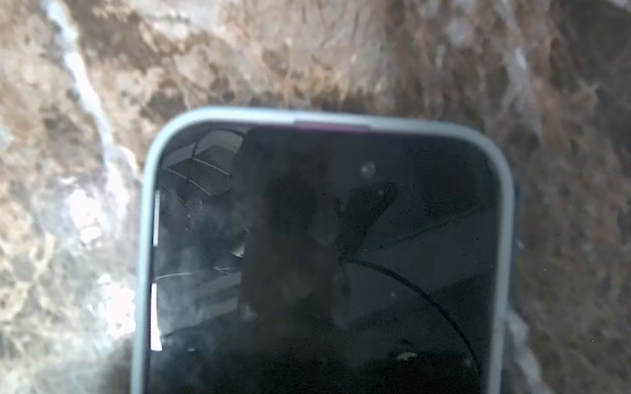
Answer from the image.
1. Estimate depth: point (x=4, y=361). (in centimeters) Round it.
9 cm.
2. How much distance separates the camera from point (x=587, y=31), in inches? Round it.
4 in.
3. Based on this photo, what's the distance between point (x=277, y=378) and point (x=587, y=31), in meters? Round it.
0.10 m.
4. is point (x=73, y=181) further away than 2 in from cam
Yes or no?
Yes.
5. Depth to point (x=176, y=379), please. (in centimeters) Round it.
9 cm.
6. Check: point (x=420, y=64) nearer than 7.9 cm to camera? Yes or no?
No.
